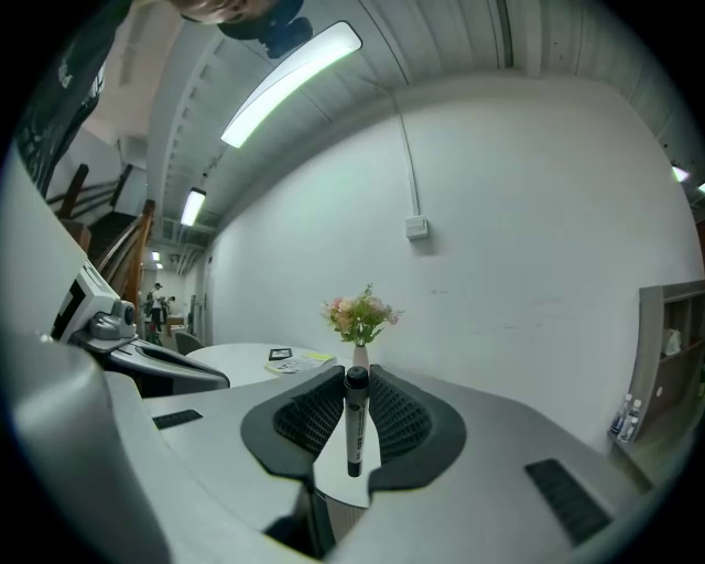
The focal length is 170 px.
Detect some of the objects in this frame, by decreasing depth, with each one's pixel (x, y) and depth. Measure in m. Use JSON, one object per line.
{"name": "black framed card", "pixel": [282, 354], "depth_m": 0.802}
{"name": "yellow paper booklet", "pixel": [308, 360], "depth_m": 0.716}
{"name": "white wall socket box", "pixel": [416, 227], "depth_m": 0.641}
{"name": "flower vase", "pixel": [360, 358], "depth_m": 0.557}
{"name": "pink flower bouquet", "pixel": [358, 320], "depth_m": 0.528}

